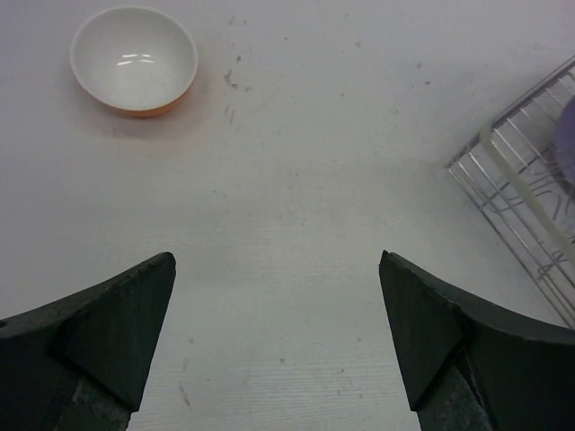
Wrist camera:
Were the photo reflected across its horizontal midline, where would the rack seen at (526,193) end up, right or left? Right
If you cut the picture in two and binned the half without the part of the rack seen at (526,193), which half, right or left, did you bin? Left
